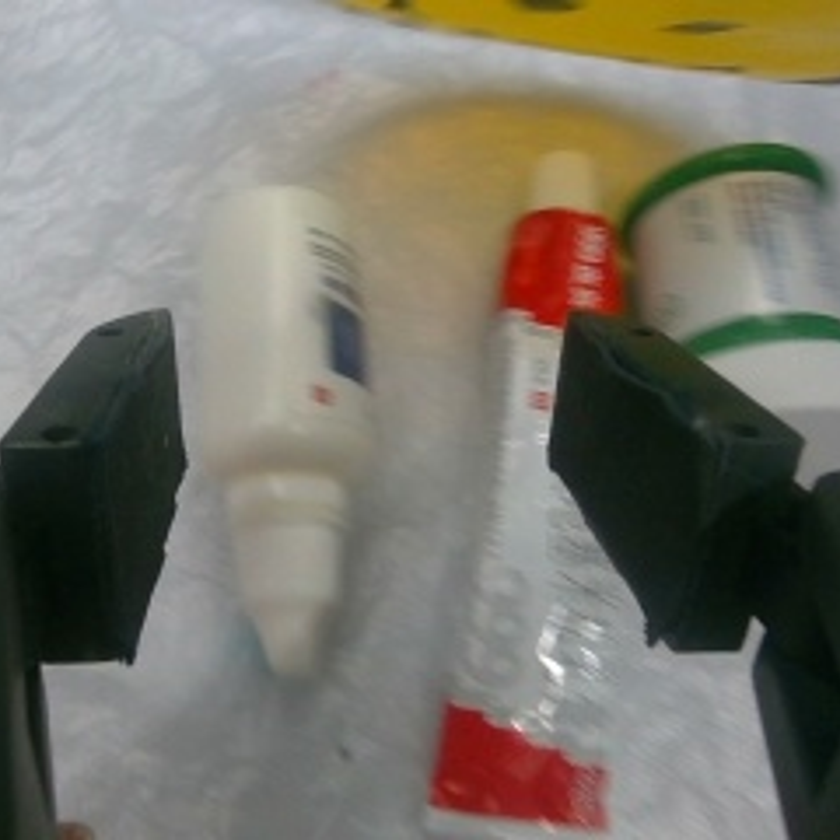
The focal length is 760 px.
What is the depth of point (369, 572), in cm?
14.3
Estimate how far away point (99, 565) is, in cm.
7.7
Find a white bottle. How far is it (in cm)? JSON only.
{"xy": [285, 411], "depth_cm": 13.0}
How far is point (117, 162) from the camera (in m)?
0.176
